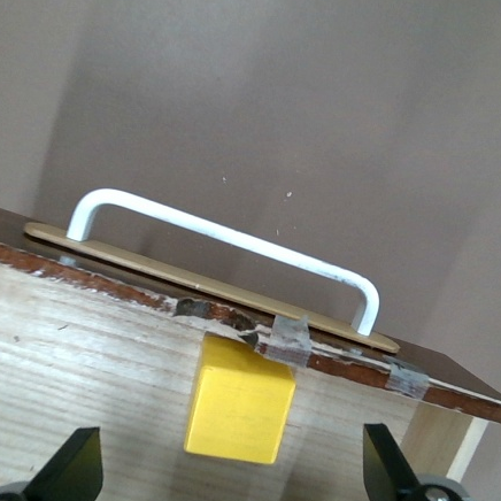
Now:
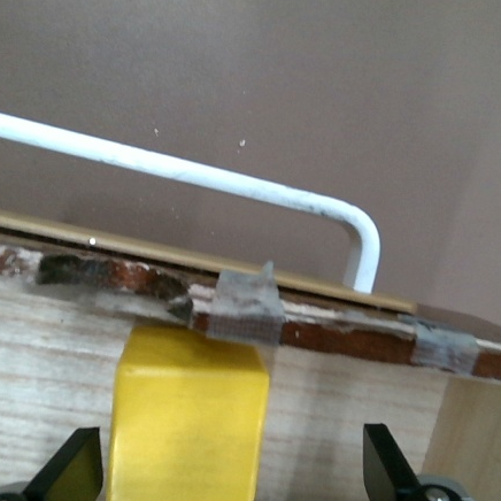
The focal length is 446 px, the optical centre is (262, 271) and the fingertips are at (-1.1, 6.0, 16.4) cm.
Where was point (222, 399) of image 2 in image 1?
[264, 393]
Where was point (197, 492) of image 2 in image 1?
[240, 449]
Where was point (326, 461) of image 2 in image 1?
[324, 445]
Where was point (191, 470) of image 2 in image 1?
[238, 436]
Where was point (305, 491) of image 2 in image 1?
[306, 464]
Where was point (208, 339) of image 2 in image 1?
[263, 358]
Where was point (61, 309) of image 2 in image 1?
[158, 318]
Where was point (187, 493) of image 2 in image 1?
[234, 449]
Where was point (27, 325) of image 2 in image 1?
[134, 326]
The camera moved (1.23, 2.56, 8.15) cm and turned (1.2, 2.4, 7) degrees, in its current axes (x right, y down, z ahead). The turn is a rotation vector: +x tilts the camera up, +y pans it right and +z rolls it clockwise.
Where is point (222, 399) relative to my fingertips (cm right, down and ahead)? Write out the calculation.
Match in image 1: (264, 393)
Lens distortion: small
With the camera's turn undone = (264, 393) rotated by (-1.2, -2.4, -7) degrees = (261, 403)
Disparity in x = 261 - 222 = 39 px
Pixels from centre = 261 - 262 = -1 px
Depth = (focal length × move right - pixels from centre × move ahead) / disparity = (446 × 1.23 - (-1) × 8.15) / 39 = (548.58 - (-8.15)) / 39 = 556.73 / 39 = 14.3 cm
Right of the camera = (x - centre x) × depth / focal length = (222 - 262) × 14.3 / 446 = -1.3 cm
Down from the camera = (y - centre y) × depth / focal length = (399 - 271) × 14.3 / 446 = 4.1 cm
From the fingertips = (right, down, depth) - fingertips = (-1.3, 4.1, 14.3) - (-1.1, 6.0, 16.4) = (-0.2, -1.9, -2.1) cm
If I closed now, would that point be between the fingertips? no
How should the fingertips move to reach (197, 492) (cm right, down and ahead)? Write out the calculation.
Match in image 1: (240, 449)
Lens distortion: small
With the camera's turn undone = (240, 449) rotated by (-1.2, -2.4, -7) degrees = (244, 463)
Disparity in x = 244 - 197 = 47 px
Pixels from centre = 244 - 262 = -18 px
Depth = (focal length × move right - pixels from centre × move ahead) / disparity = (446 × 1.23 - (-18) × 8.15) / 47 = (548.58 - (-146.7)) / 47 = 695.28 / 47 = 14.8 cm
Right of the camera = (x - centre x) × depth / focal length = (197 - 262) × 14.8 / 446 = -2.2 cm
Down from the camera = (y - centre y) × depth / focal length = (492 - 271) × 14.8 / 446 = 7.3 cm
From the fingertips = (right, down, depth) - fingertips = (-2.2, 7.3, 14.8) - (-1.1, 6.0, 16.4) = (-1.1, 1.3, -1.6) cm
If I closed now, would that point be between the fingertips? maybe
